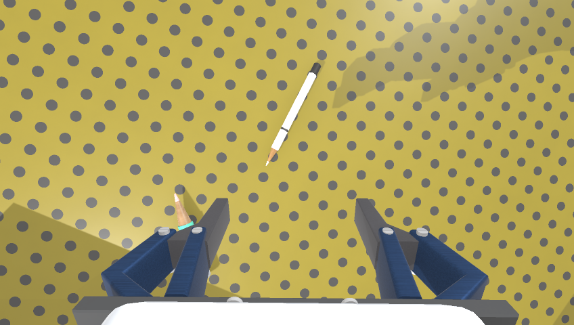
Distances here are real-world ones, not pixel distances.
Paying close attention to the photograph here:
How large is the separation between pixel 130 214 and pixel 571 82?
50.5 cm

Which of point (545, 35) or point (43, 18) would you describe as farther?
point (545, 35)

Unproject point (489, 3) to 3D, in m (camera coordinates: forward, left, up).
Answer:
(0.280, -0.222, 0.175)

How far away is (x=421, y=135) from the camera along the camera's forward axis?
27.9cm

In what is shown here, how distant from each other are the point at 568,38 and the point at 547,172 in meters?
0.15

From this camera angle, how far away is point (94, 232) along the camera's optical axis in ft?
0.82

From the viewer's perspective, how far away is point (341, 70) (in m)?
0.27

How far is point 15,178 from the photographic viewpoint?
24.3cm

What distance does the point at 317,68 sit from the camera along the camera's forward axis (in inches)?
10.13

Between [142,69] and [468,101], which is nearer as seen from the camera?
[142,69]

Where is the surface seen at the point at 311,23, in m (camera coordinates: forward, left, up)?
(0.263, -0.025, 0.143)

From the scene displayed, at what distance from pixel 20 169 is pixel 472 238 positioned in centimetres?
47.3

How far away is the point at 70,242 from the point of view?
0.25m

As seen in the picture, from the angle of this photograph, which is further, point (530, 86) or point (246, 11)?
point (530, 86)

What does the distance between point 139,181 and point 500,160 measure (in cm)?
39.0

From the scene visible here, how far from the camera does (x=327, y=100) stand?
26.8 cm

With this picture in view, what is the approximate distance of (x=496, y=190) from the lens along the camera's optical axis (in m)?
0.29

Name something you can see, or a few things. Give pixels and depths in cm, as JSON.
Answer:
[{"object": "pencil", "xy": [294, 110], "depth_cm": 25.7}]
